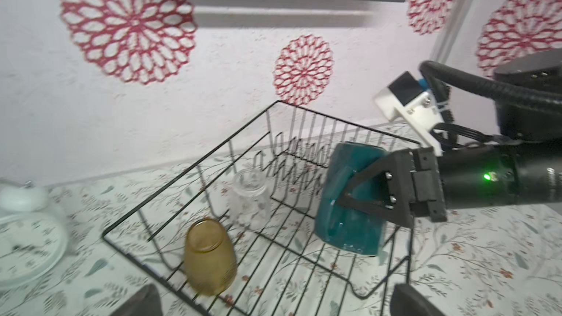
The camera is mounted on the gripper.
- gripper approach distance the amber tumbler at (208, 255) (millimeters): 150
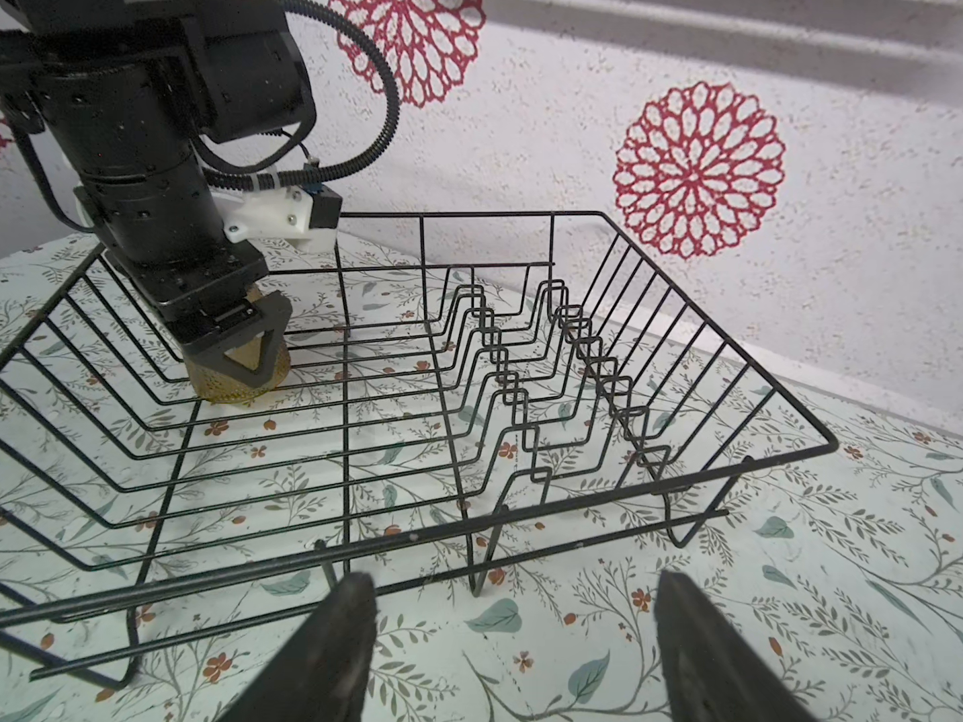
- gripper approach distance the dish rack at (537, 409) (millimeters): 291
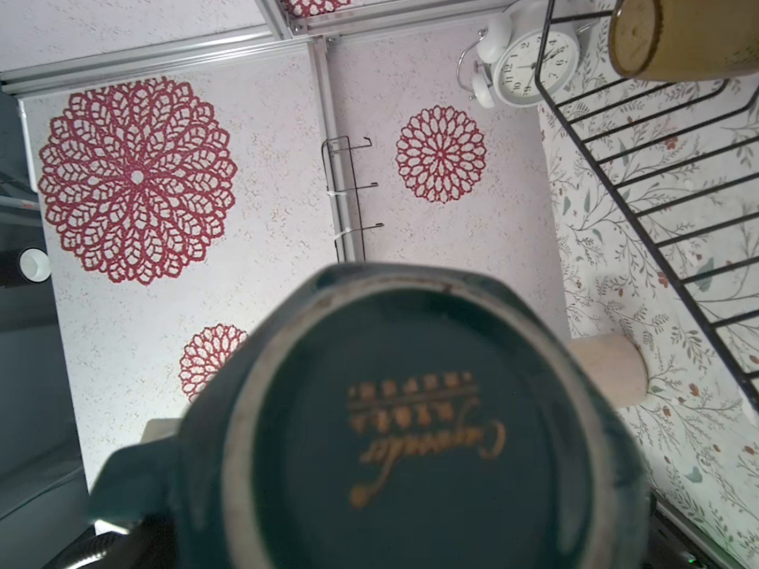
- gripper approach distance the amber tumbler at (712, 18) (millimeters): 178
